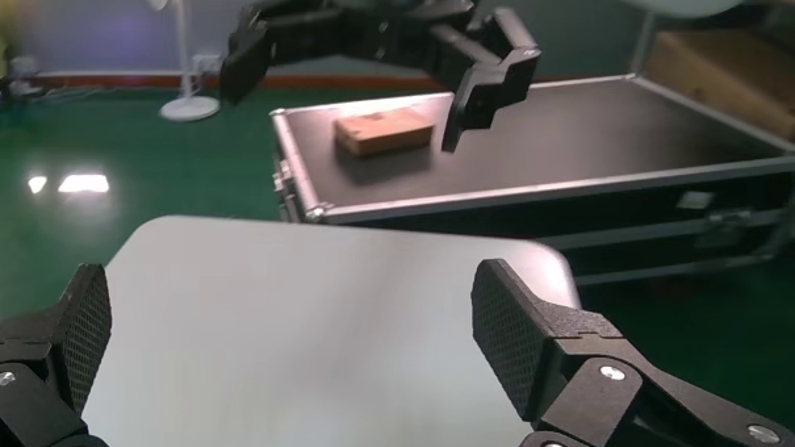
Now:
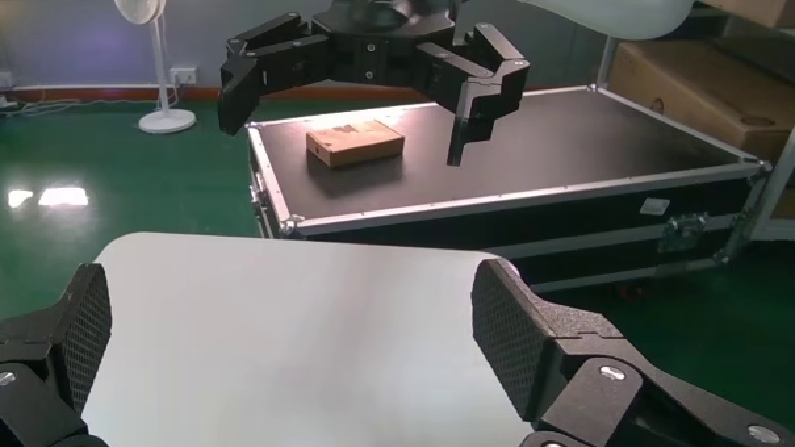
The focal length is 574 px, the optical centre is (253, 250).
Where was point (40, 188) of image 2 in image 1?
[62, 175]
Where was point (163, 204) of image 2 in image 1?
[185, 192]
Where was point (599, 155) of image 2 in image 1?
[637, 147]
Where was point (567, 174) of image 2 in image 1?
[603, 165]
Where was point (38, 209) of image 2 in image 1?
[60, 195]
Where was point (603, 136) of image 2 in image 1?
[641, 127]
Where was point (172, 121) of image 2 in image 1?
[194, 109]
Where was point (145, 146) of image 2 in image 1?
[166, 134]
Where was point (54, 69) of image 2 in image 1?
[77, 55]
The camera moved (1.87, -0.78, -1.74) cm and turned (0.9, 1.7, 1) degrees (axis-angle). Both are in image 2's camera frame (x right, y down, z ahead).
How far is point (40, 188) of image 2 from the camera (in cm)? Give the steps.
Match in image 1: (62, 175)
Lens distortion: small
Without the rotation = (62, 175) rotated by (-0.9, -1.7, -1) degrees = (42, 187)
Parallax in x = 42 - 40 = 2 px, too small to triangulate
Estimated depth ≈ 264.2 cm
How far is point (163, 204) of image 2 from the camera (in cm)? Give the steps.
Match in image 1: (185, 192)
Lens distortion: small
Without the rotation = (185, 192) rotated by (-0.9, -1.7, -1) degrees = (167, 202)
Parallax in x = 167 - 163 = 4 px, too small to triangulate
Estimated depth ≈ 251.8 cm
